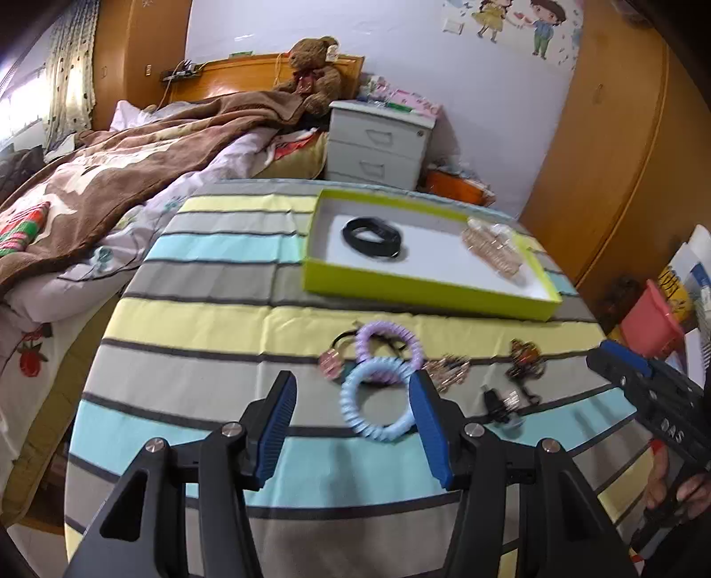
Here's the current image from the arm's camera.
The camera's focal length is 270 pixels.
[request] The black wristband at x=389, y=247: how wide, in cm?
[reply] about 6.3 centimeters
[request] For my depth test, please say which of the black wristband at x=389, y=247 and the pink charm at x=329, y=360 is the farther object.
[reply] the black wristband
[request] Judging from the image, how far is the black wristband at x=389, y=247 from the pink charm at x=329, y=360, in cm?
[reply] about 14.0 centimeters
